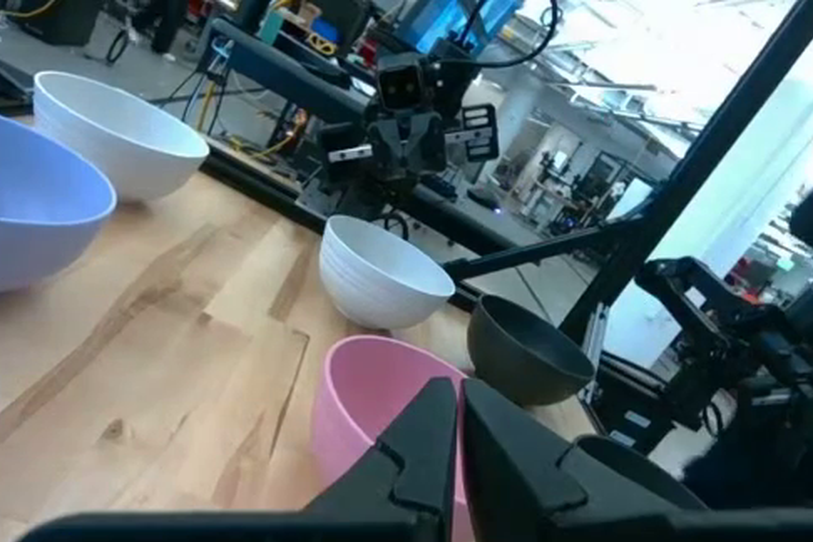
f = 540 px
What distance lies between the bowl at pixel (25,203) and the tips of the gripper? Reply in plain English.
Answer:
33.6 centimeters in a straight line.
